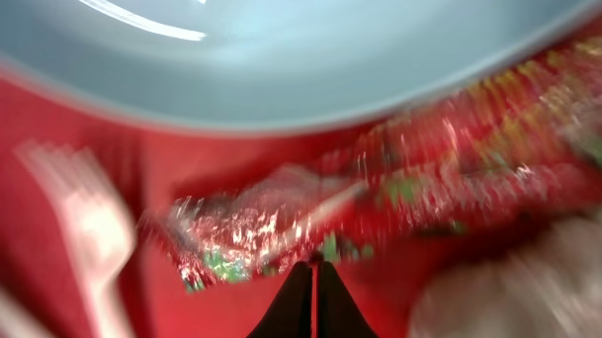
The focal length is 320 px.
- How far are the gripper fingertips from the white napkin near (539, 278)?
- Approximately 6.2 cm.
- How far are the gripper fingertips from the shiny red snack wrapper near (287, 214)?
- Approximately 2.0 cm.
